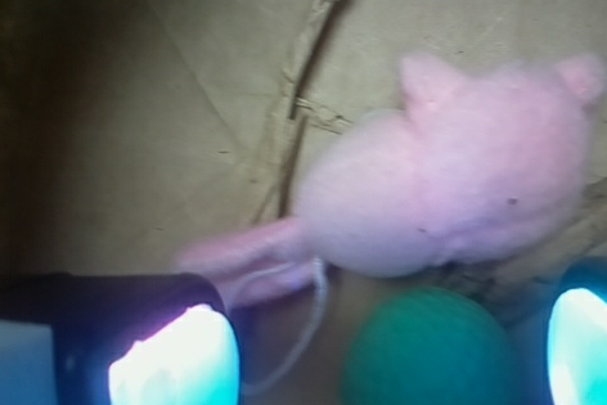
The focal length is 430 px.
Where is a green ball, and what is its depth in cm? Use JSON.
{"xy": [426, 372], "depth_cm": 8.3}
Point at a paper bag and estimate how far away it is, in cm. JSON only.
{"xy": [169, 30], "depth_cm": 12.1}
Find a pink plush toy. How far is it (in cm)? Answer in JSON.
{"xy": [454, 180], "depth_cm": 7.9}
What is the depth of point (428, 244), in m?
0.083
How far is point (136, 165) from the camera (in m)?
0.121
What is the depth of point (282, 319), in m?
0.112
